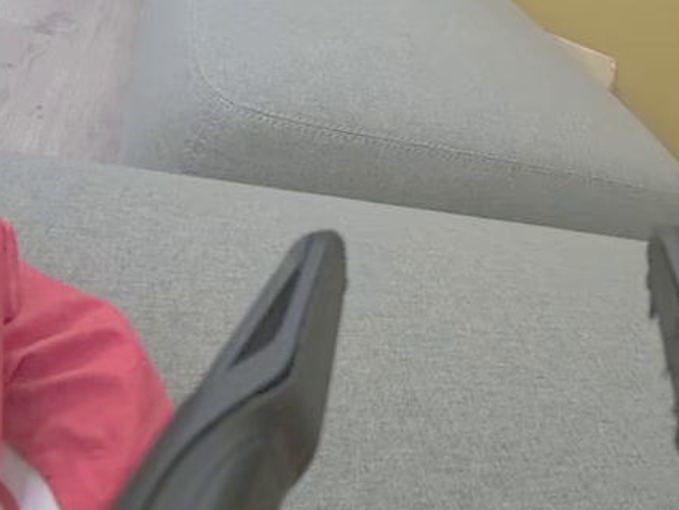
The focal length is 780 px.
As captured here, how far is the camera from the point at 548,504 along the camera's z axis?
11.30 inches

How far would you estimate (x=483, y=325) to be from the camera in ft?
1.24

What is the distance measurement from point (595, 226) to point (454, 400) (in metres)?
0.48

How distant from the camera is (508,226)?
48.7cm

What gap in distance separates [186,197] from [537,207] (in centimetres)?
40.2

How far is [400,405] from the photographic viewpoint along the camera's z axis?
0.31 metres

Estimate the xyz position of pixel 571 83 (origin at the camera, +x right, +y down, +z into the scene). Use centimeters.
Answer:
(28.0, -20.8, 91.0)

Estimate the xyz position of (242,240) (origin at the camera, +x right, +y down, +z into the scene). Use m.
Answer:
(-0.045, -0.008, 0.394)

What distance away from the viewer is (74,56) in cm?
142.4

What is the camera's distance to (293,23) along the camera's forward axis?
764 millimetres

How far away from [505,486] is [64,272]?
193 mm

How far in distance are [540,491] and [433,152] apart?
0.43 m

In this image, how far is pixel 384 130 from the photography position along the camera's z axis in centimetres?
67.4

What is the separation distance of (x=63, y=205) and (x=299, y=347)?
32.4cm

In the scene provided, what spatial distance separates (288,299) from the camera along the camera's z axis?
95mm

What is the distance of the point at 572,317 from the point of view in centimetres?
40.3

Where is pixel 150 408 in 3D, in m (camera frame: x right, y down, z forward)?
(-0.052, 0.043, 0.242)
